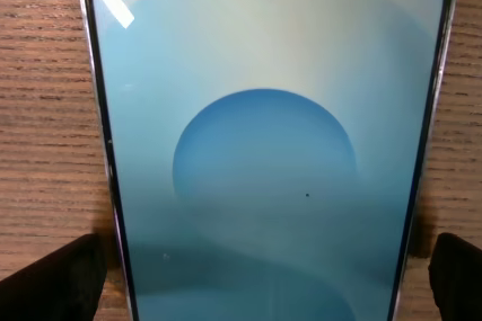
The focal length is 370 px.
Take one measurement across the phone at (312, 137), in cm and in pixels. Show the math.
True size ≈ 7.7 cm
Opposite edges: (103, 134), (427, 139)
Size in pixels = √((427 - 103)² + (139 - 134)²) = 324 px
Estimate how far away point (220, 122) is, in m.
0.08
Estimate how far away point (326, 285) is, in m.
0.10
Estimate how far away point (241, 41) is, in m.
0.08
